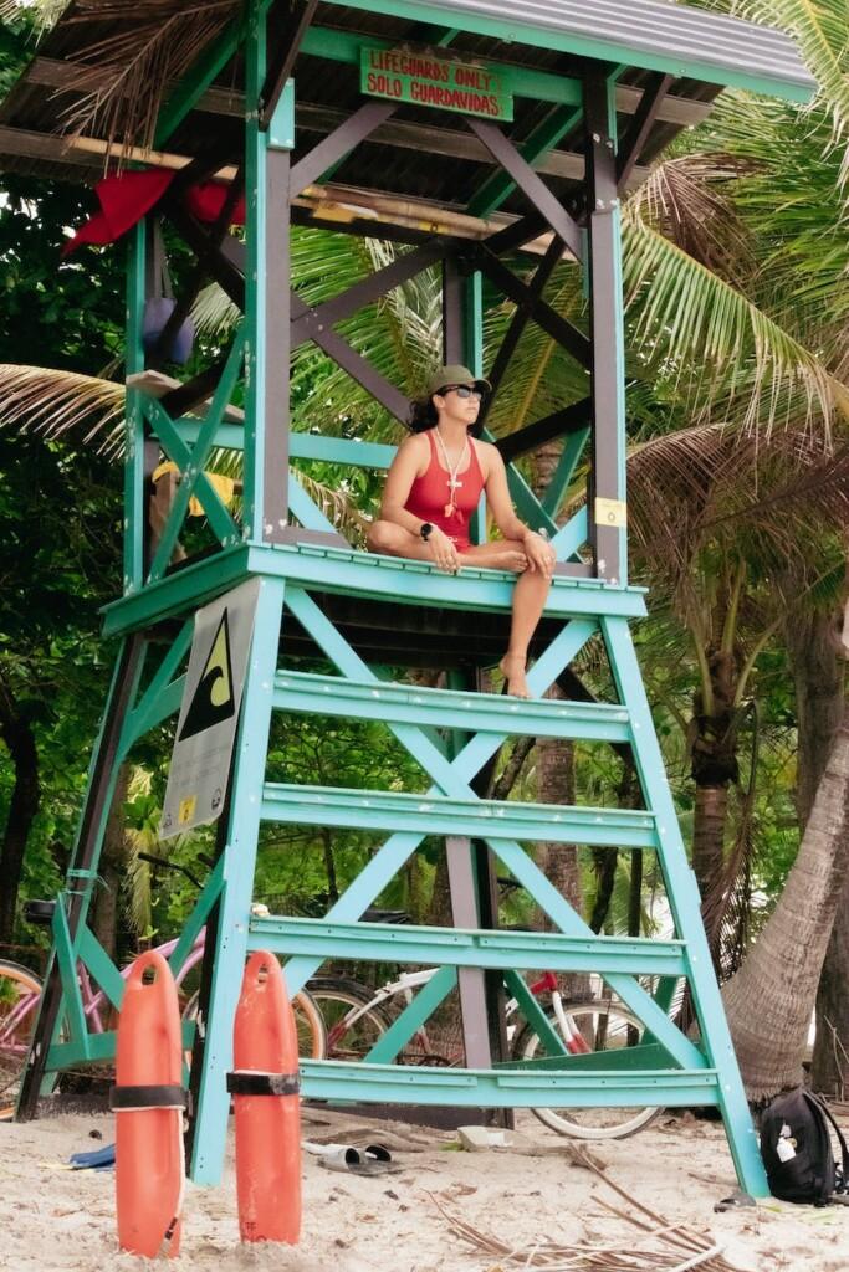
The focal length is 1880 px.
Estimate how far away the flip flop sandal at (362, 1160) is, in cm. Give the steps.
Opposite edges: (317, 1162), (396, 1162)
True size ≈ 36.2 cm
Size in pixels = 396 − 317 = 79 px
Depth = focal length × true size / size in pixels = 1880 × 36.2 / 79 = 861.5 cm
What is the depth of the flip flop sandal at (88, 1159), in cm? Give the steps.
Opposite edges: (67, 1165), (115, 1155)
True size ≈ 21.3 cm
Size in pixels = √((115 − 67)² + (1165 − 1155)²) = 49 px
Depth = focal length × true size / size in pixels = 1880 × 21.3 / 49 = 817.2 cm
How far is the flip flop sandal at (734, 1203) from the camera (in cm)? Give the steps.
Opposite edges: (713, 1208), (755, 1201)
True size ≈ 18.7 cm
Size in pixels = √((755 − 713)² + (1208 − 1201)²) = 43 px
Depth = focal length × true size / size in pixels = 1880 × 18.7 / 43 = 817.6 cm
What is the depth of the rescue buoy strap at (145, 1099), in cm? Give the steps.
Opposite edges: (111, 1098), (187, 1096)
True size ≈ 24.1 cm
Size in pixels = √((187 − 111)² + (1098 − 1096)²) = 76 px
Depth = focal length × true size / size in pixels = 1880 × 24.1 / 76 = 596.2 cm
